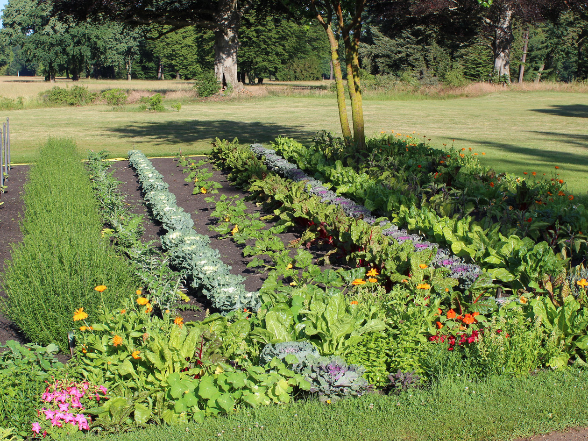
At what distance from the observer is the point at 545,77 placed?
53.6 metres

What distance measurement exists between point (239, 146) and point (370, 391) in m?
7.43

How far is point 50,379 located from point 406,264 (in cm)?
257

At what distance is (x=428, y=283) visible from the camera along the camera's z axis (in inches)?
157

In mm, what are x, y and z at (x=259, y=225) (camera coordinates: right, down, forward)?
(-370, 53, 6055)

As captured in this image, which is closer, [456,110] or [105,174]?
[105,174]

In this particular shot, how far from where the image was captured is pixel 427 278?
4.09m

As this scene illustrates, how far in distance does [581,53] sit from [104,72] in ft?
184

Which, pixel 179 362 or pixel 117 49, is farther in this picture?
pixel 117 49

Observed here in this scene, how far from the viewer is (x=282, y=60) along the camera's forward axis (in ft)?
201

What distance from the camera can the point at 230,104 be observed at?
2777 centimetres

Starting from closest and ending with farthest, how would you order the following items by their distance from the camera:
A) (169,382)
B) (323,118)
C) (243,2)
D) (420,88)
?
(169,382) → (323,118) → (243,2) → (420,88)

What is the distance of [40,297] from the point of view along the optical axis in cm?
358

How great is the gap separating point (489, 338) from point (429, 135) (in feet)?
43.8

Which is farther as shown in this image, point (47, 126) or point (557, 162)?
point (47, 126)

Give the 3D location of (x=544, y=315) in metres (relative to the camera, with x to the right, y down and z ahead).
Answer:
(1.44, 0.55, 3.26)

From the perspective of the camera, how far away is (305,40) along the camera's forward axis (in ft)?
221

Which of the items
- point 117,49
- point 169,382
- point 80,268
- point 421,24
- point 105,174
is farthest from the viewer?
point 117,49

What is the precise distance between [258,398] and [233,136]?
44.3ft

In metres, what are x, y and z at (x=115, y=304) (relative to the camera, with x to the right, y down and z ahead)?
(-1.19, 0.56, 3.76)

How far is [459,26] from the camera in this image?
3985cm

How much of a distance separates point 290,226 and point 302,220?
0.16 meters

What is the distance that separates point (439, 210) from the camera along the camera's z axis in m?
5.72
